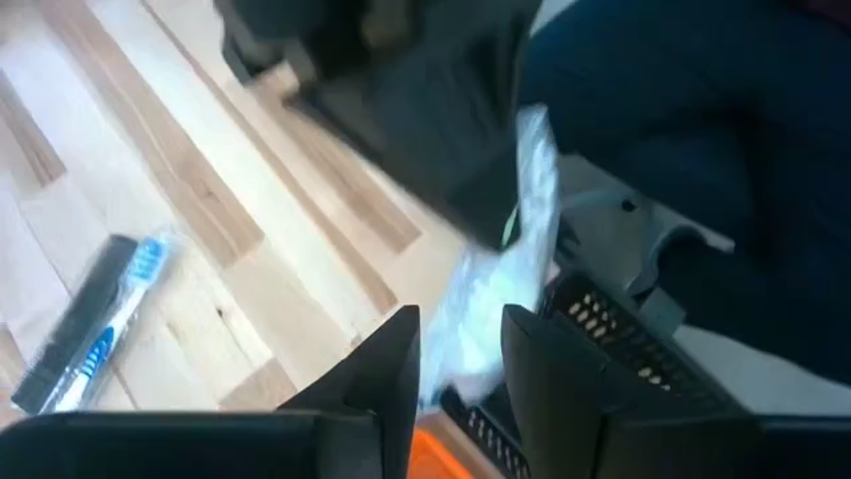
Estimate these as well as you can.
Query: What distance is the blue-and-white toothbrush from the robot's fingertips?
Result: roughly 27.8 centimeters
